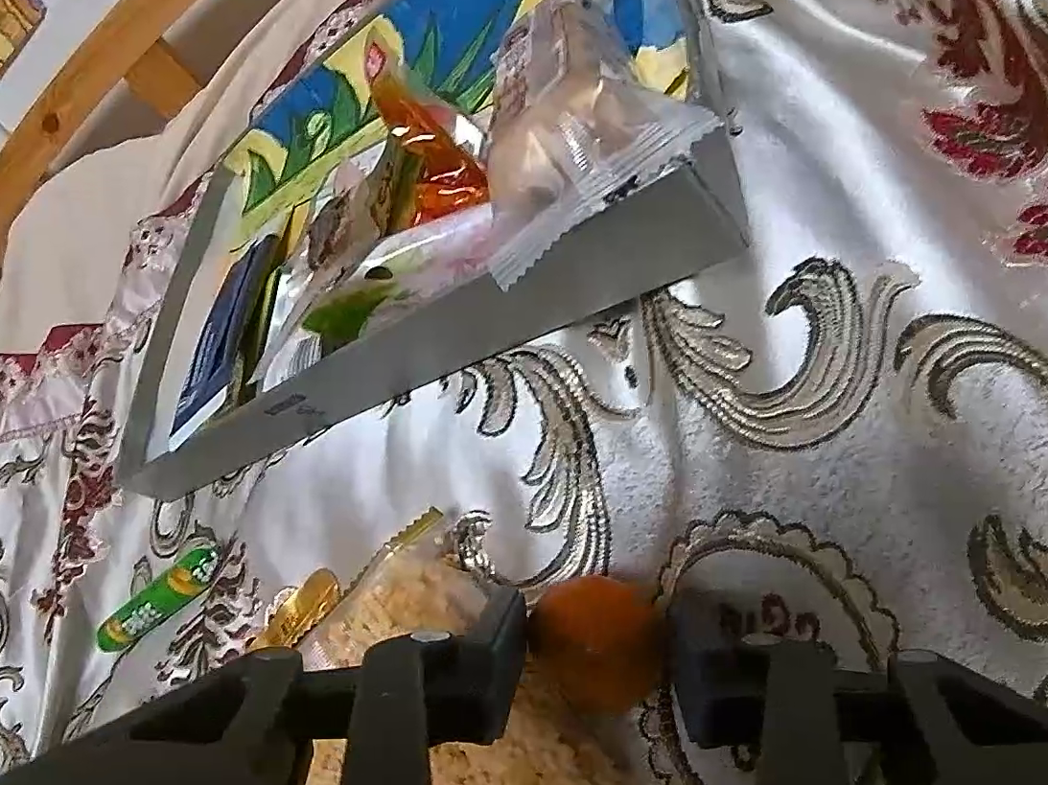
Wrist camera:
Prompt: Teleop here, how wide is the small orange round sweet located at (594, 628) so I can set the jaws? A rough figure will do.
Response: 3 cm

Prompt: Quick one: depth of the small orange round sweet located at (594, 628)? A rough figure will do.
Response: 15 cm

